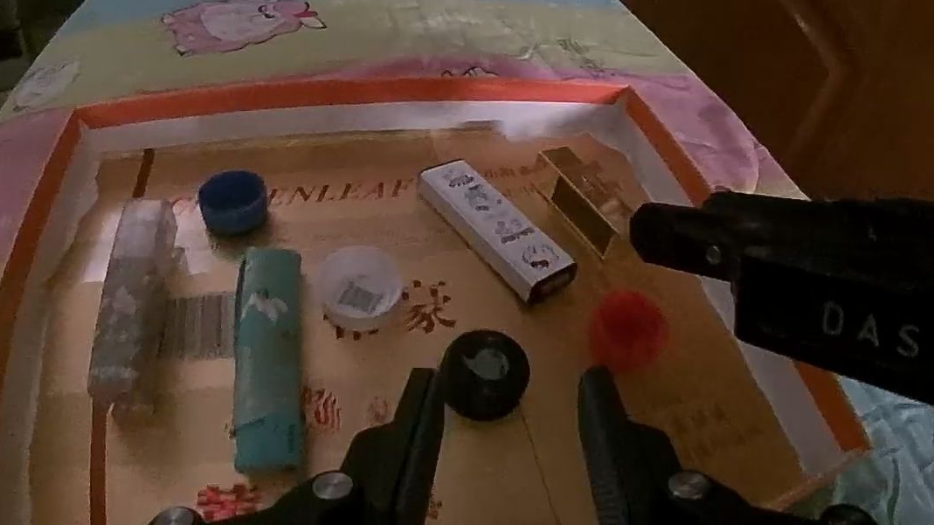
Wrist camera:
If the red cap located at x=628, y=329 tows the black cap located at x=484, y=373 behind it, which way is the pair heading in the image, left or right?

right

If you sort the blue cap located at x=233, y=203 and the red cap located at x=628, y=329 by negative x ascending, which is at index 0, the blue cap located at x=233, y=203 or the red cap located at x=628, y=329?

the red cap

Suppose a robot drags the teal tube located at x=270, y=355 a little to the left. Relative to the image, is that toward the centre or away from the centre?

away from the centre

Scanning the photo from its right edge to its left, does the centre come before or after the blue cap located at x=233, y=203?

before

